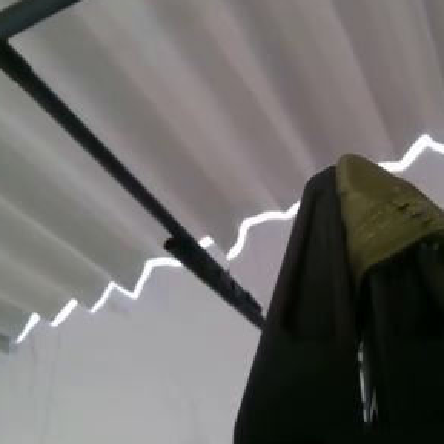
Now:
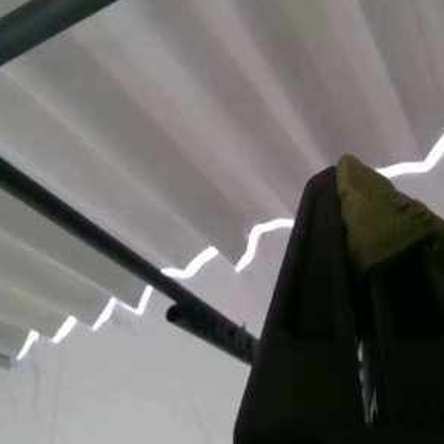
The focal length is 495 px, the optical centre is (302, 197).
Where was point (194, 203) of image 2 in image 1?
[190, 193]
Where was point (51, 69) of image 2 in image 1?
[72, 61]
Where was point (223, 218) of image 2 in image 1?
[218, 209]
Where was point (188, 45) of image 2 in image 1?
[191, 45]
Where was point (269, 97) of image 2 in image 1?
[261, 95]
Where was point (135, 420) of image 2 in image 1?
[127, 394]
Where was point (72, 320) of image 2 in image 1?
[73, 302]
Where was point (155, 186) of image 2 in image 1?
[156, 174]
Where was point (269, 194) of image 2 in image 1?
[260, 188]
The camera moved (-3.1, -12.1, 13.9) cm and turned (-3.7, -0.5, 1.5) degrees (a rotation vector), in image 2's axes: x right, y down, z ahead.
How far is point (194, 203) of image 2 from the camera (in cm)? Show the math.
In image 1: (190, 193)
Lens distortion: small
With the camera's turn undone = (190, 193) rotated by (3.7, 0.5, -1.5) degrees = (194, 164)
Disparity in y = 164 − 203 = -39 px
Pixels from centre = 164 − 197 = -33 px
Depth = (focal length × move down − pixels from centre × move ahead) ÷ disparity = (495 × (-12.1) − (-33) × 13.9) ÷ (-39) = (-5989.5 − (-458.7)) ÷ (-39) = -5530.8 ÷ (-39) = 141.8 cm
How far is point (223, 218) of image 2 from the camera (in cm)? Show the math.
In image 1: (218, 209)
Lens distortion: small
With the camera's turn undone = (218, 209) rotated by (3.7, 0.5, -1.5) degrees = (222, 179)
Disparity in y = 179 − 218 = -39 px
Pixels from centre = 179 − 197 = -18 px
Depth = (focal length × move down − pixels from centre × move ahead) ÷ disparity = (495 × (-12.1) − (-18) × 13.9) ÷ (-39) = (-5989.5 − (-250.2)) ÷ (-39) = -5739.3 ÷ (-39) = 147.2 cm
